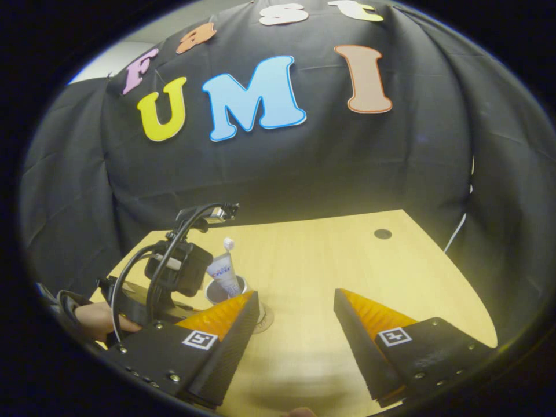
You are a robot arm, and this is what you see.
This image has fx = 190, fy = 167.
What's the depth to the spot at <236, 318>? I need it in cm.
10
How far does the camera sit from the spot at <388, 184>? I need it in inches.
22
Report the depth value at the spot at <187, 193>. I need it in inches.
29
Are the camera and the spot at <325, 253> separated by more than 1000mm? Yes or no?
No
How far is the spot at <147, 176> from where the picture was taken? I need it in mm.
738
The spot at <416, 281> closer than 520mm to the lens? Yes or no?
Yes
